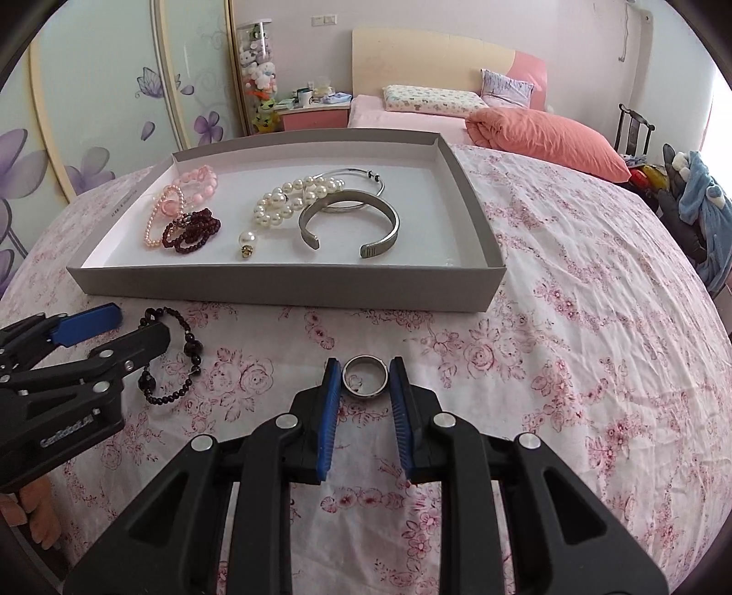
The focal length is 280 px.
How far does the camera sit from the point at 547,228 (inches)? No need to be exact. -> 8 in or so.
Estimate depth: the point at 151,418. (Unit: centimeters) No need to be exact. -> It's roughly 10 cm from the lens.
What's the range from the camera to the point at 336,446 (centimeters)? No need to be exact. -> Approximately 10 cm.
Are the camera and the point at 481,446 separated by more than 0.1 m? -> nope
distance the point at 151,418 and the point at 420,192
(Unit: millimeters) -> Best guess: 248 mm.
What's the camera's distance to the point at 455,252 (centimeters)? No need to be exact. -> Maybe 18 cm.
